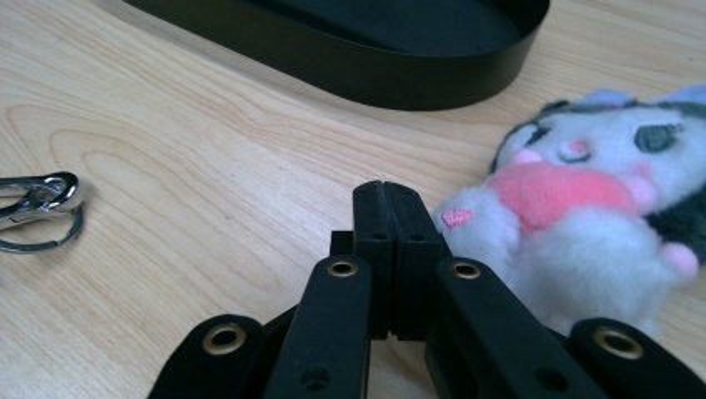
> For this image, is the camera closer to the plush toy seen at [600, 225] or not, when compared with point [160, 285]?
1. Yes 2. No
1
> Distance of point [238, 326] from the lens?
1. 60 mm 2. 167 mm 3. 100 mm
1
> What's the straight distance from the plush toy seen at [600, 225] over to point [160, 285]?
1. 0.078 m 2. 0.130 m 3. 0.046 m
2
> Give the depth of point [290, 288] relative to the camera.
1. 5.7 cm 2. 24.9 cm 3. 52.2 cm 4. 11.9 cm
4
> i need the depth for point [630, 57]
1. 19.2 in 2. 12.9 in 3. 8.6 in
3
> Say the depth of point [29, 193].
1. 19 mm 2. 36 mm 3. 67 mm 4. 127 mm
4
